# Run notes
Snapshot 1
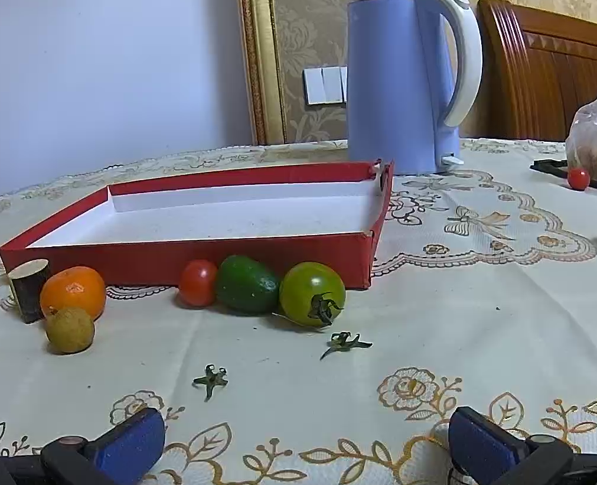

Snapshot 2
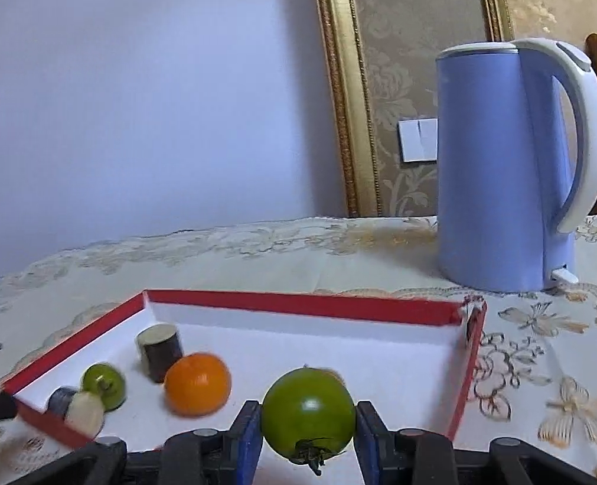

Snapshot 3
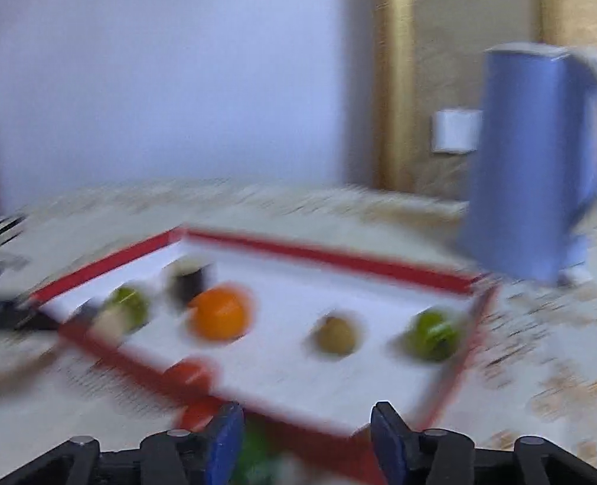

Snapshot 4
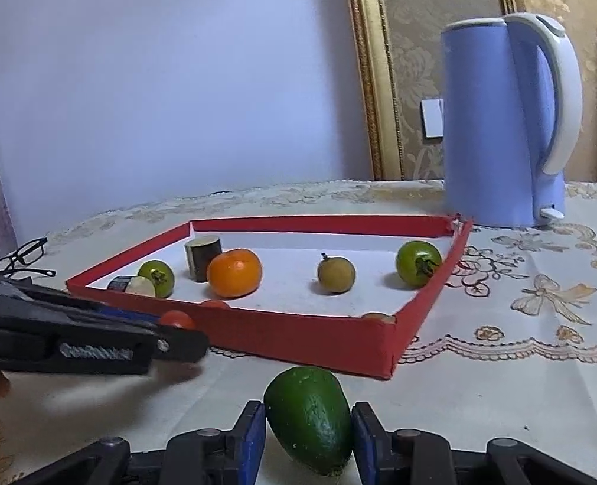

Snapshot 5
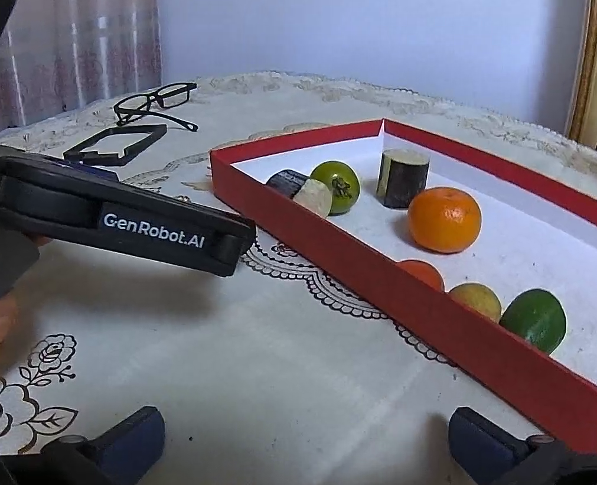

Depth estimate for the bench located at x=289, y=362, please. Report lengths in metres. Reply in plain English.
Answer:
Roughly 0.178m.
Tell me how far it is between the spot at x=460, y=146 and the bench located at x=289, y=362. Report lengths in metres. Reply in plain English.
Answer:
I'd say 0.259m.
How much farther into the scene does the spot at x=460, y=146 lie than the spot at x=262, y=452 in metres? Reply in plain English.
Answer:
The gap is 0.213m.
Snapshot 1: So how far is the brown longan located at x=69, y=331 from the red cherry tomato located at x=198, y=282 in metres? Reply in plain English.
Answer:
It comes to 0.081m.
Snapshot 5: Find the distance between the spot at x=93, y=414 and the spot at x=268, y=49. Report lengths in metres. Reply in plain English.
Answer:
1.158m or so.
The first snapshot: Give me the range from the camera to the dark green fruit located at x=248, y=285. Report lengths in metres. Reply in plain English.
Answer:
It's 0.239m away.
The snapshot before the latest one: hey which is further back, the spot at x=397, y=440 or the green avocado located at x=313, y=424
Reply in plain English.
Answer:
The green avocado located at x=313, y=424 is farther.
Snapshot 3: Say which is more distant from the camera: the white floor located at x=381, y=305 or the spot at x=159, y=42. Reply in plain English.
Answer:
The farther one is the spot at x=159, y=42.
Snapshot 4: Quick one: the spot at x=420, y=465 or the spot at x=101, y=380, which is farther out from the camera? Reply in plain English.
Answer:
I think the spot at x=101, y=380.
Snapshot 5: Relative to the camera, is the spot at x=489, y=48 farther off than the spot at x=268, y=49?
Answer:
nope
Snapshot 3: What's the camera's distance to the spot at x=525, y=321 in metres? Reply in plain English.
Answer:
About 0.316m from the camera.
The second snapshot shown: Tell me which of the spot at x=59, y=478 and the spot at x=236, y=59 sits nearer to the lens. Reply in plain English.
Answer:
The spot at x=59, y=478, it seems.
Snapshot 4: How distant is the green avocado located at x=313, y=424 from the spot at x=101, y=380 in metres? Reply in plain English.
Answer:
approx 0.194m
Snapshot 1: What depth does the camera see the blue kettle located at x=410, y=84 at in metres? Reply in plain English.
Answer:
0.483m or so.
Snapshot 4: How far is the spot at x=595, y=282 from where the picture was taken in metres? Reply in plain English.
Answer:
The camera is 0.280m from the spot at x=595, y=282.
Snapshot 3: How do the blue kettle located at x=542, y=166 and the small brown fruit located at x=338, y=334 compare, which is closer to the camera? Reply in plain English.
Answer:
It's the small brown fruit.
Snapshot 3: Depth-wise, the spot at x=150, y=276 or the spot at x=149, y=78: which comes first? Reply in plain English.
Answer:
Looks like the spot at x=150, y=276.
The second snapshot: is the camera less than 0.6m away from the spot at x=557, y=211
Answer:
yep
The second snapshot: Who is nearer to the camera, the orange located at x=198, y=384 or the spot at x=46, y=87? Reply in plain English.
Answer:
The nearer one is the orange located at x=198, y=384.
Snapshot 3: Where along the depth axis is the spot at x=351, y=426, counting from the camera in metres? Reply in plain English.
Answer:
About 0.219m.
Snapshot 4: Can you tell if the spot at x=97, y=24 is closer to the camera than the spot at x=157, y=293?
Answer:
nope
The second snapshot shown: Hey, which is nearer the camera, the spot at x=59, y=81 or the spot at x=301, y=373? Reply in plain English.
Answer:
The spot at x=301, y=373 is nearer the lens.
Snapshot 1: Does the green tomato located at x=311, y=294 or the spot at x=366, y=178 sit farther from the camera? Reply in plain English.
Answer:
That's the spot at x=366, y=178.
